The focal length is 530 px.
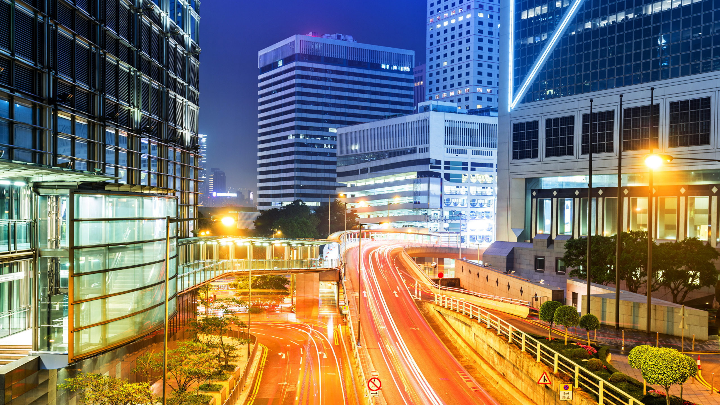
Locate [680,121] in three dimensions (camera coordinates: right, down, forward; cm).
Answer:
(3814, -965, 6259)

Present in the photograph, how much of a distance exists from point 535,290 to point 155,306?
1471 inches

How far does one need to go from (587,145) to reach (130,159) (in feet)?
195

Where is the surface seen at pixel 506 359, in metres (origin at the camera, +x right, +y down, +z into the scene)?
(8.00, 8.57, 28.84)

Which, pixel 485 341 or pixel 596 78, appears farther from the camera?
pixel 596 78

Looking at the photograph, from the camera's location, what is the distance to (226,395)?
93.4 feet

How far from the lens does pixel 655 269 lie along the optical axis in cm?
4503

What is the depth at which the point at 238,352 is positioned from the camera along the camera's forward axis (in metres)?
40.0

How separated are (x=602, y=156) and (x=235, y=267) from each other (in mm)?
49255

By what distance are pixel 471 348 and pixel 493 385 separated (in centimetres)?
556

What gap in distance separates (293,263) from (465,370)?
91.5 feet

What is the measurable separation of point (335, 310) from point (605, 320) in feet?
108

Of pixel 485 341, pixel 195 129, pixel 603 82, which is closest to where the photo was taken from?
pixel 485 341

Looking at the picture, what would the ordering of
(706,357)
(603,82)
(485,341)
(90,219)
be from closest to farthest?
(90,219)
(706,357)
(485,341)
(603,82)

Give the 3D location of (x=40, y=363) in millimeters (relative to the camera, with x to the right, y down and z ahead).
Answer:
(-11610, 5848, 19156)

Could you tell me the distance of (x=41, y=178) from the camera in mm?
19922

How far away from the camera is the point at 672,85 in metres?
62.9

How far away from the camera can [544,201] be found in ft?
254

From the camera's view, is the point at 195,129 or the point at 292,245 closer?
the point at 195,129

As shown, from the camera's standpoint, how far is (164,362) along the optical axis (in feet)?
65.4

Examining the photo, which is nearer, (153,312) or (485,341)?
(153,312)

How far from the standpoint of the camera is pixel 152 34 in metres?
35.8

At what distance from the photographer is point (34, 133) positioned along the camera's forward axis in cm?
2294
